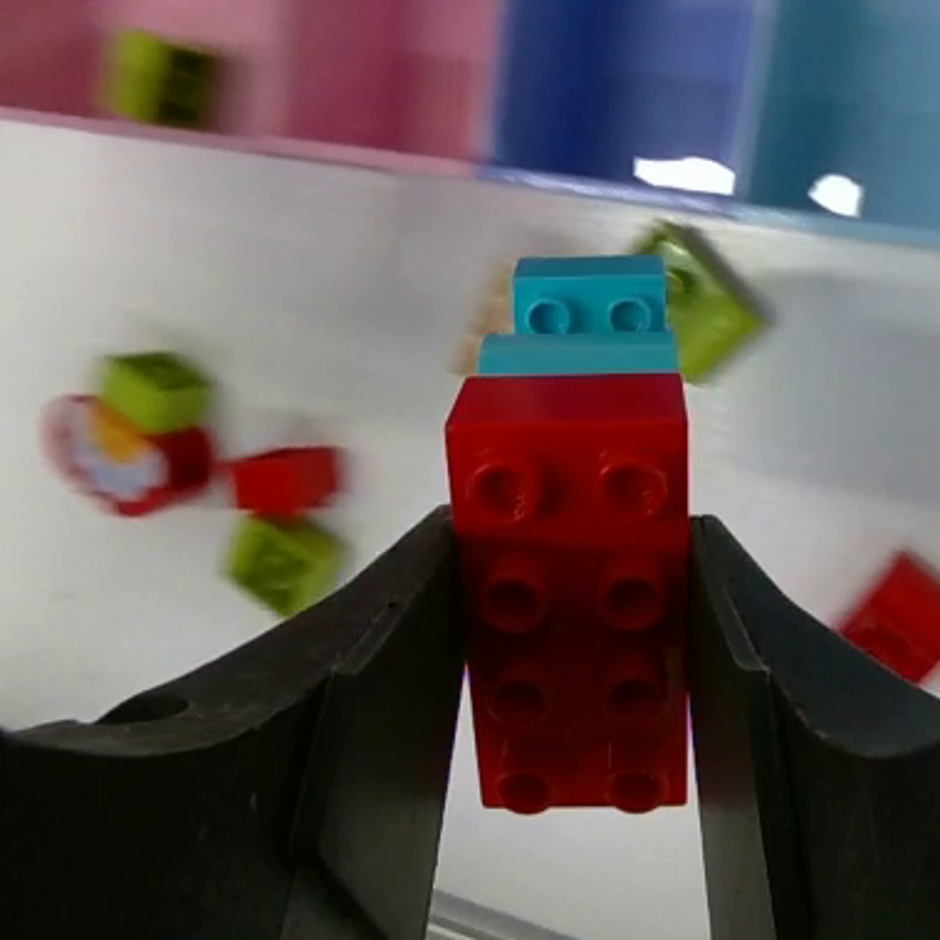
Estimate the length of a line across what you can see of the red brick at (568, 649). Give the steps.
Real size ~ 6.4 cm
Edge pixels: (568, 377), (568, 805)
Size in the image = 805 - 377 = 428 px
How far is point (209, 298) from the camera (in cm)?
40.1
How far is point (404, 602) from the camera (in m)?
0.103
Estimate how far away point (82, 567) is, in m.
0.446
